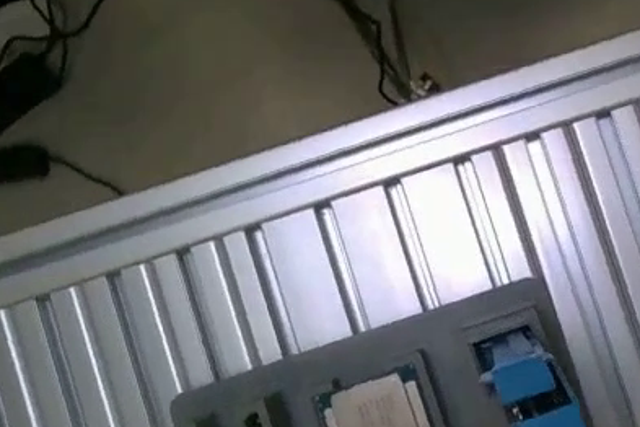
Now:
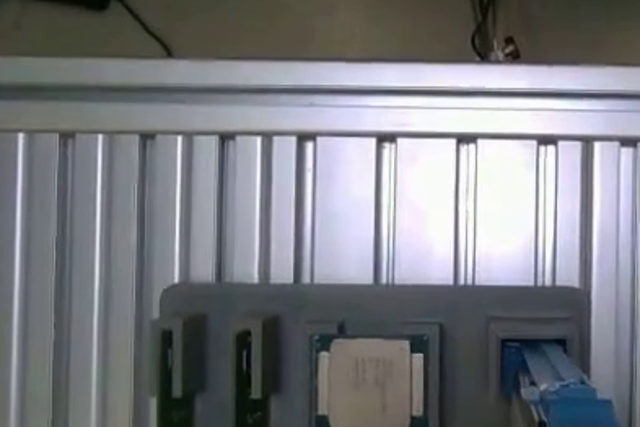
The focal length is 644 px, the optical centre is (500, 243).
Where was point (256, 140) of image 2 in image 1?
[210, 246]
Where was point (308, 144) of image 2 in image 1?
[257, 233]
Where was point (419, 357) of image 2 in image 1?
[412, 385]
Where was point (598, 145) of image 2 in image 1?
[507, 148]
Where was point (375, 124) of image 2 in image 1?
[307, 197]
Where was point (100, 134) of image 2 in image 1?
[71, 287]
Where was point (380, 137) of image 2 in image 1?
[316, 206]
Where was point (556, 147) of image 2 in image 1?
[471, 162]
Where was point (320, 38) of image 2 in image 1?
[254, 132]
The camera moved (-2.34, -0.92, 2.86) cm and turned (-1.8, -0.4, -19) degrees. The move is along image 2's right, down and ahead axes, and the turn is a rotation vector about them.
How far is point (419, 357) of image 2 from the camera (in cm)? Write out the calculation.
Same point in image 1: (412, 385)
Lens distortion: small
Without the rotation = (412, 385) rotated by (1.8, 0.4, 19) degrees = (379, 329)
Parallax in x = 379 − 419 = -40 px
Pixels from centre = 379 − 500 = -121 px
Depth = (focal length × move right − pixels from centre × move ahead) ÷ parallax = (644 × (-2.34) − (-121) × 2.86) ÷ (-40) = (-1506.96 − (-346.06)) ÷ (-40) = -1160.9 ÷ (-40) = 29.0 cm
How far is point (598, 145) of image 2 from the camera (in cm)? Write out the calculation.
Same point in image 1: (507, 148)
Lens distortion: small
Without the rotation = (507, 148) rotated by (1.8, 0.4, 19) degrees = (546, 136)
Parallax in x = 546 − 598 = -52 px
Pixels from centre = 546 − 500 = 46 px
Depth = (focal length × move right − pixels from centre × move ahead) ÷ parallax = (644 × (-2.34) − 46 × 2.86) ÷ (-52) = (-1506.96 − 131.56) ÷ (-52) = -1638.52 ÷ (-52) = 31.5 cm
